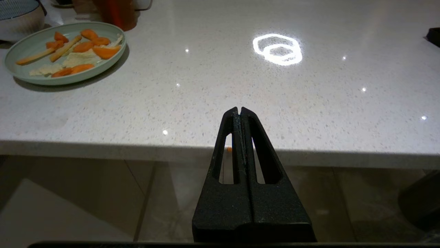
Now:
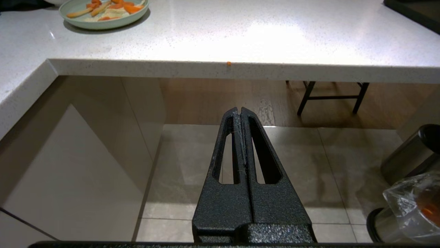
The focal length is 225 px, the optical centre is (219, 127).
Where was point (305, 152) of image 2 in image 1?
[313, 180]
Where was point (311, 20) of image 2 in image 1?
[337, 65]
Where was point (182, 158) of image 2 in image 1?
[178, 186]
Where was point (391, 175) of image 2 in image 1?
[410, 210]
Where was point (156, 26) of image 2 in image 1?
[133, 77]
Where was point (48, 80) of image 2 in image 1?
out of view
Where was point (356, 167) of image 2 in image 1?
[370, 198]
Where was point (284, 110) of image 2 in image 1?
hidden
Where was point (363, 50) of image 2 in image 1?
[416, 121]
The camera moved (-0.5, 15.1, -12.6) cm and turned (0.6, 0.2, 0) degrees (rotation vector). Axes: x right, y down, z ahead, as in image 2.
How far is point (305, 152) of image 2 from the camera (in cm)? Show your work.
In image 1: (313, 180)
Lens distortion: small
Without the rotation = (313, 180) rotated by (-0.6, -0.2, 0) degrees = (312, 182)
Shift in y = 182 - 152 = 30 px
Pixels from centre = 182 - 127 = 55 px
Depth = (focal length · move down - pixels from centre · move ahead) / shift = (225 · 15.1 - 55 · (-12.6)) / 30 = (3397.5 - (-693)) / 30 = 4090.5 / 30 = 136.3 cm
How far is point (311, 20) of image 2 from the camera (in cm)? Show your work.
In image 1: (337, 65)
Lens distortion: small
Without the rotation = (337, 65) rotated by (-0.6, -0.2, 0) degrees = (336, 68)
Shift in y = 68 - 20 = 48 px
Pixels from centre = 68 - 127 = -59 px
Depth = (focal length · move down - pixels from centre · move ahead) / shift = (225 · 15.1 - (-59) · (-12.6)) / 48 = (3397.5 - 743.4) / 48 = 2654.1 / 48 = 55.3 cm
